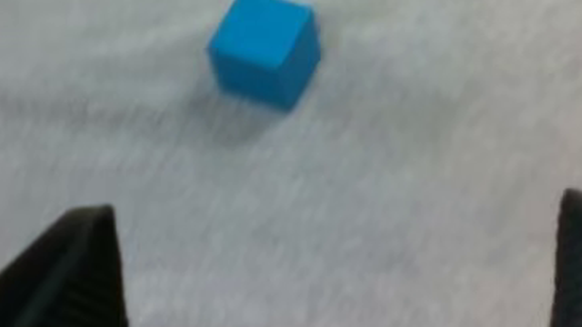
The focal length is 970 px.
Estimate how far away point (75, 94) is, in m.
0.501
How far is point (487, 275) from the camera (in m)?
0.419
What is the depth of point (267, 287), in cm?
42.8
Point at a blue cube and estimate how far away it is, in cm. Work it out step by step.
Location: (263, 47)
Edges: (215, 33), (316, 64)
Size in the image = √((316 - 215)² + (64 - 33)²) = 106 px
Actual size ≈ 5.4 cm
Depth = focal length · actual size / size in the image = 970 · 5.4 / 106 = 49.4 cm
